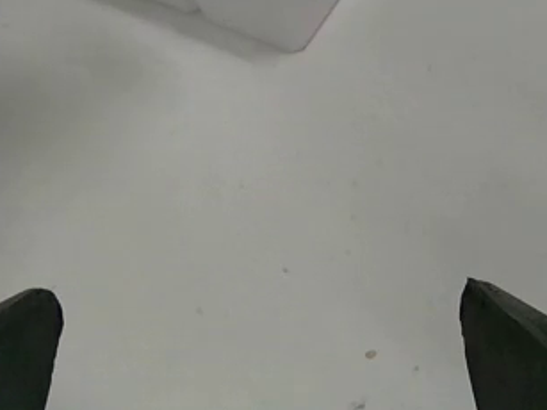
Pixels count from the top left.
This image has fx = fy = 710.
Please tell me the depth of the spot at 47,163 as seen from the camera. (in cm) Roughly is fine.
About 51 centimeters.
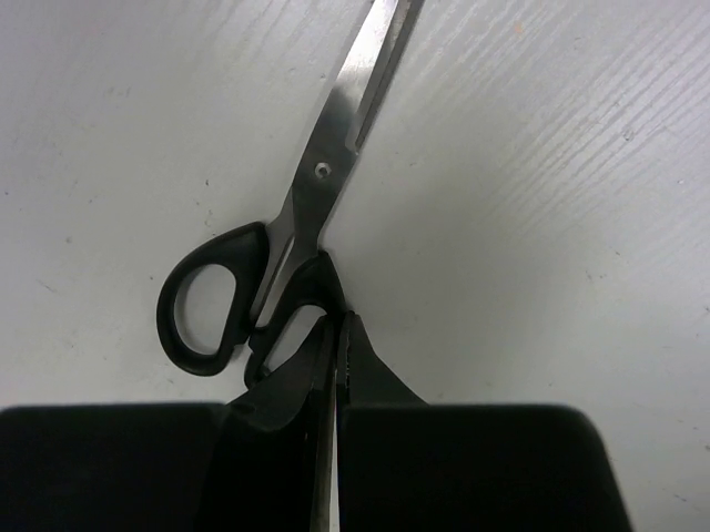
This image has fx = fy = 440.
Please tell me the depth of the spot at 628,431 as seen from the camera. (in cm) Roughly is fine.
About 17 centimeters.
